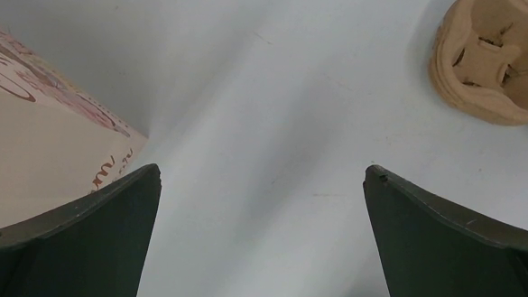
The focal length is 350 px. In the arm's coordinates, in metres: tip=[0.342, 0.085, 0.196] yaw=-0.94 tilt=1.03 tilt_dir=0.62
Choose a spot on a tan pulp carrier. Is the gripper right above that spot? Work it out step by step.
Tan pulp carrier: pixel (490, 52)
Going straight down, the gripper lands at: (261, 178)
Error right in the picture ≈ 0.205 m
Error up in the picture ≈ 0.110 m
Picture right, in the arm's axes = (cos(yaw), sin(yaw)) = (cos(-0.94), sin(-0.94)) = (0.590, -0.808)
Picture up, in the arm's axes = (-sin(yaw), cos(yaw)) = (0.808, 0.590)
Move = error right * picture right + error up * picture up = 0.205 * (0.590, -0.808) + 0.110 * (0.808, 0.590) = (0.210, -0.101) m
Goal = tip + move = (0.342, 0.085) + (0.210, -0.101) = (0.552, -0.016) m
Distance to move = sqrt(0.210^2 + (-0.101)^2) = 0.233 m
Lined up (within 0.02 m)? 0.233 >= 0.02, so no
